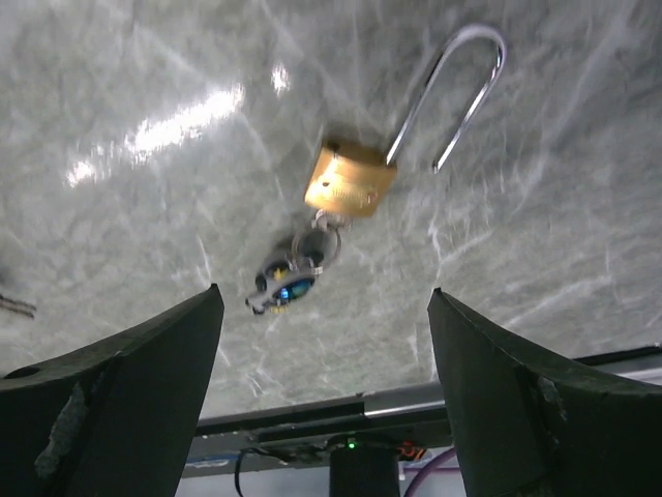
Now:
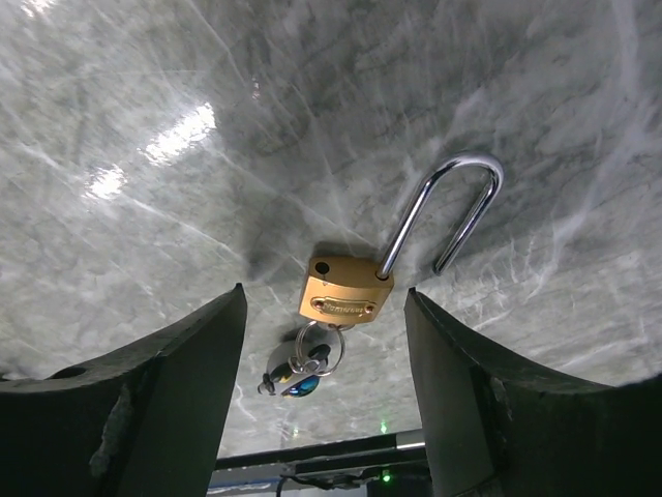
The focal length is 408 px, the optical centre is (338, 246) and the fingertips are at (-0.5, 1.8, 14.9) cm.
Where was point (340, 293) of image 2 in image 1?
[348, 170]
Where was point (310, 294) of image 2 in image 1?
[319, 172]
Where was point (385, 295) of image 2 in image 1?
[387, 184]
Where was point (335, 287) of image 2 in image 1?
[344, 163]
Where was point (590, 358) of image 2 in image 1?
[559, 300]
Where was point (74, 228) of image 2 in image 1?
[102, 79]
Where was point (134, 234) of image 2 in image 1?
[159, 94]
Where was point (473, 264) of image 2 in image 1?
[467, 165]
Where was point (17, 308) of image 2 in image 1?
[15, 182]
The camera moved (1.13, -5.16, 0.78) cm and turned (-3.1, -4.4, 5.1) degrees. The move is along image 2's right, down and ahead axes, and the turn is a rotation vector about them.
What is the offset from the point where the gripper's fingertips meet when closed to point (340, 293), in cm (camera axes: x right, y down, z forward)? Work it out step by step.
In image 1: (348, 170)
Lens distortion: small
Corrected for the turn = (348, 170) rotated by (3.1, 4.4, -5.1) degrees = (372, 145)
Parallax in y = 145 - 293 = -148 px
Pixels from centre = 145 - 246 = -101 px
Depth = (focal length * move down - pixels from centre * move ahead) / parallax = (408 * (-5.16) - (-101) * 0.78) / (-148) = (-2105.28 - (-78.78)) / (-148) = -2026.5 / (-148) = 13.7 cm
Right of the camera = (x - centre x) * depth / focal length = (340 - 338) * 13.7 / 408 = 0.1 cm
Down from the camera = (y - centre y) * depth / focal length = (293 - 246) * 13.7 / 408 = 1.6 cm
From the fingertips = (right, down, depth) - fingertips = (0.1, 1.6, 13.7) - (-0.5, 1.8, 14.9) = (0.6, -0.2, -1.2) cm
Would the fingertips close on that exact spot? maybe
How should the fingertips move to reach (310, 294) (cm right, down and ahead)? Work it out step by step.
In image 1: (319, 172)
Lens distortion: small
Corrected for the turn = (319, 172) rotated by (3.1, 4.4, -5.1) degrees = (343, 150)
Parallax in y = 150 - 294 = -144 px
Pixels from centre = 150 - 246 = -96 px
Depth = (focal length * move down - pixels from centre * move ahead) / parallax = (408 * (-5.16) - (-96) * 0.78) / (-144) = (-2105.28 - (-74.88)) / (-144) = -2030.4 / (-144) = 14.1 cm
Right of the camera = (x - centre x) * depth / focal length = (310 - 338) * 14.1 / 408 = -1.0 cm
Down from the camera = (y - centre y) * depth / focal length = (294 - 246) * 14.1 / 408 = 1.7 cm
From the fingertips = (right, down, depth) - fingertips = (-1.0, 1.7, 14.1) - (-0.5, 1.8, 14.9) = (-0.5, -0.1, -0.8) cm
Would the fingertips close on that exact spot? yes
